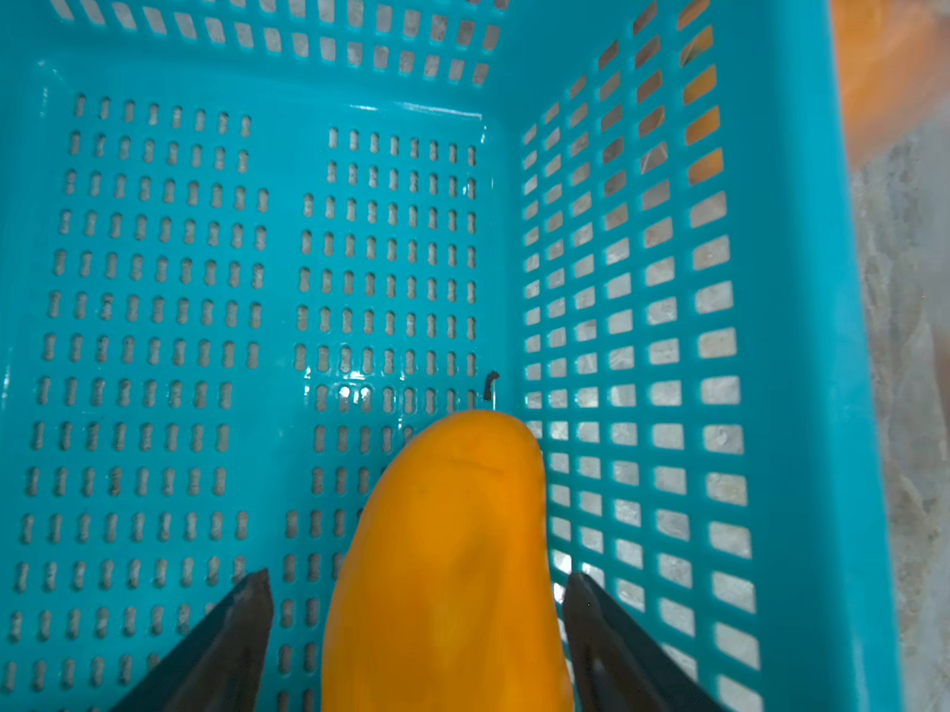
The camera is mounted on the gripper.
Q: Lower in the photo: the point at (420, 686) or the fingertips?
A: the point at (420, 686)
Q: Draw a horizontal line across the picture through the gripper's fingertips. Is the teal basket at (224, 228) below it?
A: no
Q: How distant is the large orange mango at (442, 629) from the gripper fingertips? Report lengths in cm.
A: 1.9
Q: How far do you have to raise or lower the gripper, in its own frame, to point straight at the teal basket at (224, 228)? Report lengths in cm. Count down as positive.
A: -6.0
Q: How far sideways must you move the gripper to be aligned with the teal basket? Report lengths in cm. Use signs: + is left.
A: 8.0
